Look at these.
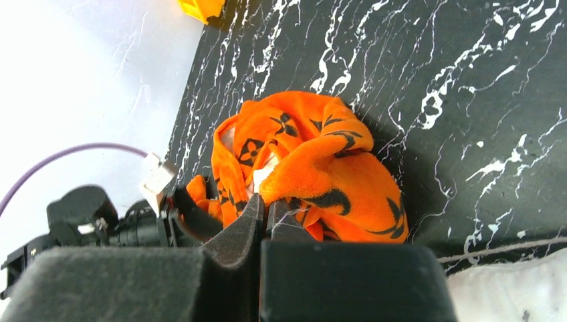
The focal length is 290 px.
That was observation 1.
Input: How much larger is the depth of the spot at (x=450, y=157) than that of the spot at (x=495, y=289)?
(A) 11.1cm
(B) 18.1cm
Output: (A) 11.1cm
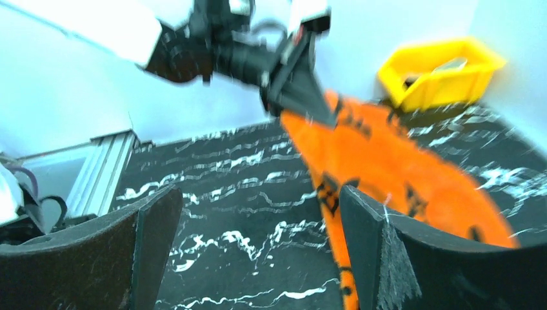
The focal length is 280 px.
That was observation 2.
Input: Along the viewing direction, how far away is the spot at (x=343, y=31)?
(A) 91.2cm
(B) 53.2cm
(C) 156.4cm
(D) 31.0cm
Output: (B) 53.2cm
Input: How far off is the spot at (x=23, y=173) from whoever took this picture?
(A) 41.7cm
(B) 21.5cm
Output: (A) 41.7cm
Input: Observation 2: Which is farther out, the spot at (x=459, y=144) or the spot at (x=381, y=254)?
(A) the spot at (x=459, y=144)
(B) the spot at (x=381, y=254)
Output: (A) the spot at (x=459, y=144)
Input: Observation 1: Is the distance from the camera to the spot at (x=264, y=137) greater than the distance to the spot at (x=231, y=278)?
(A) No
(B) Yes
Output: (B) Yes
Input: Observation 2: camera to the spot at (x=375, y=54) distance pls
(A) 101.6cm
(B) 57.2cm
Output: (B) 57.2cm
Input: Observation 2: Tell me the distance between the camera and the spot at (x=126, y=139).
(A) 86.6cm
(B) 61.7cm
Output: (B) 61.7cm
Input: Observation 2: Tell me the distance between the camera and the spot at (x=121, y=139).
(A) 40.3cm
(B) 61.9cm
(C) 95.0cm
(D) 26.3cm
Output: (B) 61.9cm
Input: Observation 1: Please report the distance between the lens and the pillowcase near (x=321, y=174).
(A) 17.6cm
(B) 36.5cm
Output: (A) 17.6cm
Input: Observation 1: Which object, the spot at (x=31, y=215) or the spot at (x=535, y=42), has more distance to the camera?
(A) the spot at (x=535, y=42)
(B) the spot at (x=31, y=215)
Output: (B) the spot at (x=31, y=215)
